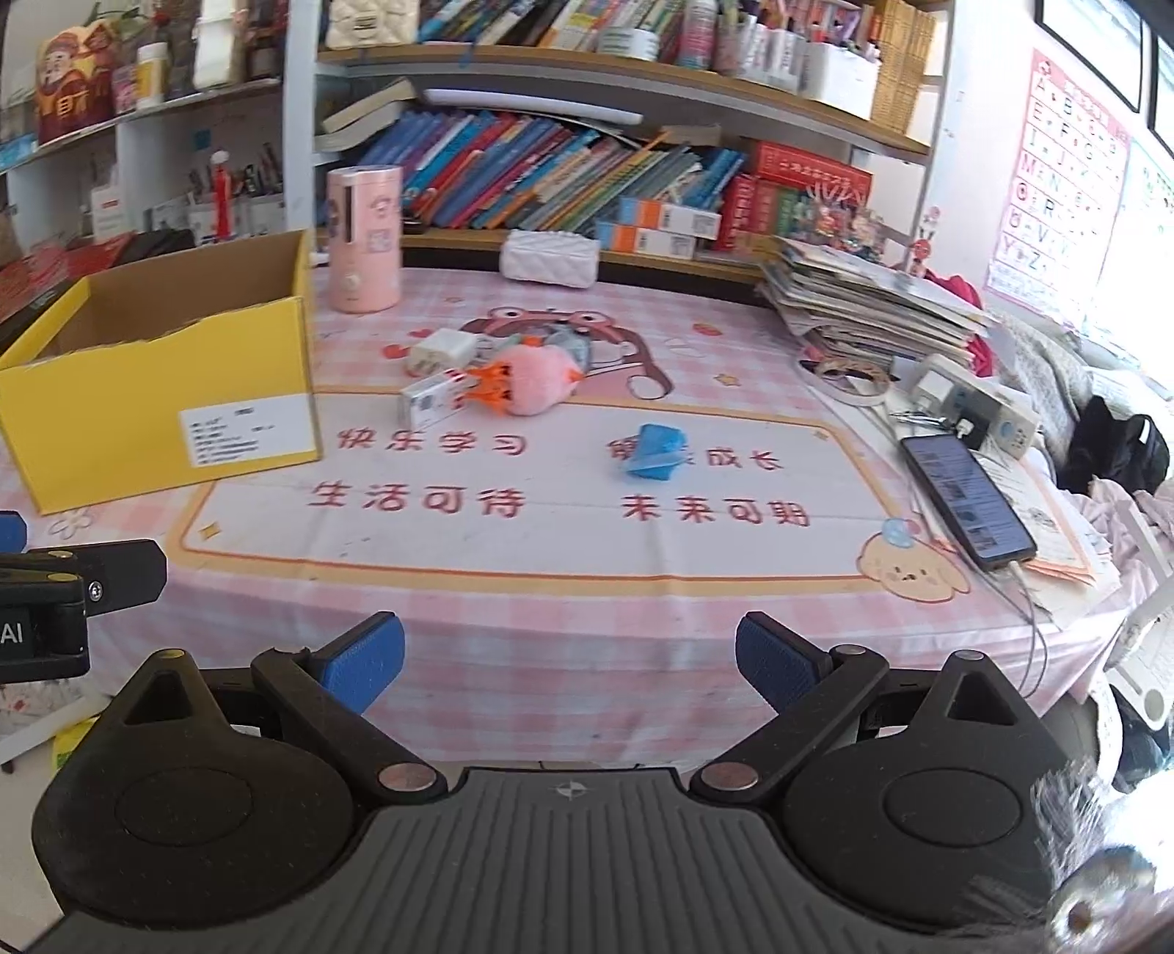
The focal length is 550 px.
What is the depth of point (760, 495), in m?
0.38
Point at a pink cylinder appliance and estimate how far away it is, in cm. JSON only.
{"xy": [365, 223], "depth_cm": 49.9}
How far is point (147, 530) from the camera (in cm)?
27.3
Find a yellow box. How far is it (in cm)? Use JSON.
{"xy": [165, 372], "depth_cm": 25.9}
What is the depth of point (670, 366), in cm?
52.7
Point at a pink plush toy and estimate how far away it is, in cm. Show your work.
Position in the image: (532, 376)
Endpoints: (483, 401), (570, 356)
Span in pixels = √((570 − 483)² + (401 − 356)²) = 98 px
Physical span ≈ 7.7 cm
Depth = focal length × physical span / span in pixels = 550 × 7.7 / 98 = 43.2 cm
